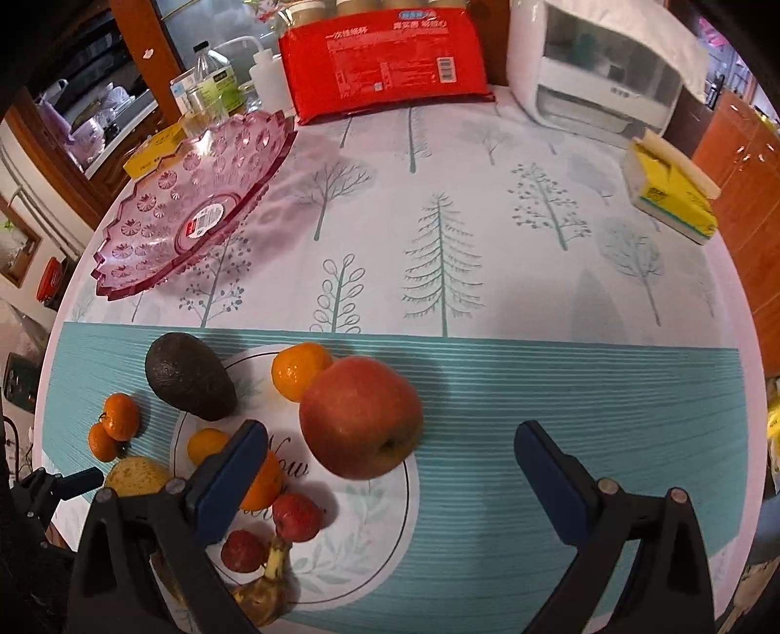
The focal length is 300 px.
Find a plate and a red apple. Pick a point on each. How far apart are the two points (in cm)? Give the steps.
Plate: at (364, 540), depth ≈ 15.9 cm
Red apple: at (359, 414), depth ≈ 13.5 cm
Difference across the image ≈ 9.6 cm
Depth difference = 15.9 - 13.5 = 2.4 cm
Distance = √(difference across the image² + depth difference²) = √(9.6² + 2.4²) = 9.9 cm
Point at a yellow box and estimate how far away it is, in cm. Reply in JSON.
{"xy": [169, 142], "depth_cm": 34.8}
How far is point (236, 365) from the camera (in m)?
0.213
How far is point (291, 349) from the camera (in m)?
0.176
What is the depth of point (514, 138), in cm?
29.6
